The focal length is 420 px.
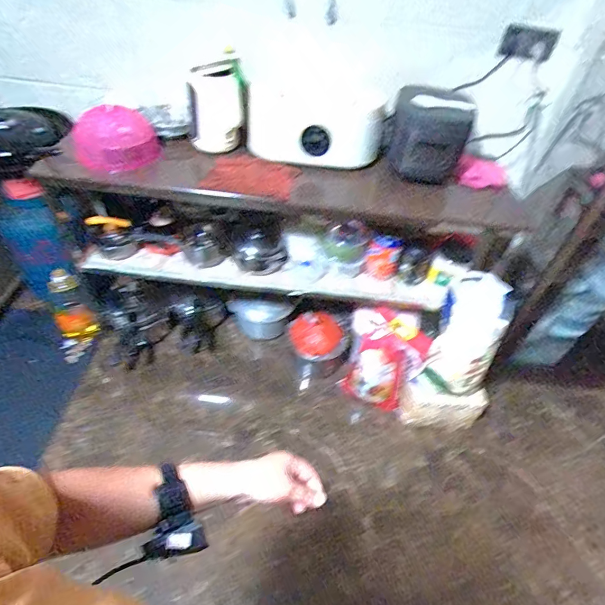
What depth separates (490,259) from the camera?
147.2 centimetres

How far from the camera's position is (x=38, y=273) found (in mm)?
1668

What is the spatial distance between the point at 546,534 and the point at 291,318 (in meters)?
1.198

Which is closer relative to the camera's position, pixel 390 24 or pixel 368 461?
pixel 390 24

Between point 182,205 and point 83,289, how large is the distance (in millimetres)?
582

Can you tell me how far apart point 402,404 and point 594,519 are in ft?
2.499

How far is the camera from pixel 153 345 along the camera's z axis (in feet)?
5.787

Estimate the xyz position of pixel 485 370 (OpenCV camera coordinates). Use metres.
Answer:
(0.612, 0.227, 1.393)

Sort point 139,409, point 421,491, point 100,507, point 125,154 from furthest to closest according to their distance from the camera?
point 139,409, point 421,491, point 125,154, point 100,507

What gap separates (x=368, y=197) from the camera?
4.560 feet

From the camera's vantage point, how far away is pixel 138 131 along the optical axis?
1.318 metres

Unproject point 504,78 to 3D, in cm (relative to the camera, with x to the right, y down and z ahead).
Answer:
(68.8, -76.4, 142.2)

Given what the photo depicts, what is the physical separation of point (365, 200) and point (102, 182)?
843mm

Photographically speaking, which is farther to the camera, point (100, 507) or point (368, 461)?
point (368, 461)

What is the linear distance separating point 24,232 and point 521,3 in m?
1.864

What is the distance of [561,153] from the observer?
1568 millimetres

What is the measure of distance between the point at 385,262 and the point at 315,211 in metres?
0.340

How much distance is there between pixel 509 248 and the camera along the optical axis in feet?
4.543

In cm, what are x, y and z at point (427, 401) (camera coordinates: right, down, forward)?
(46.5, 37.0, 155.6)

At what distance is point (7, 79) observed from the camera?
5.065 feet

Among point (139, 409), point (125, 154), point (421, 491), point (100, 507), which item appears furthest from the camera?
point (139, 409)

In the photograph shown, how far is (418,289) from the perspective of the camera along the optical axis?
1588mm
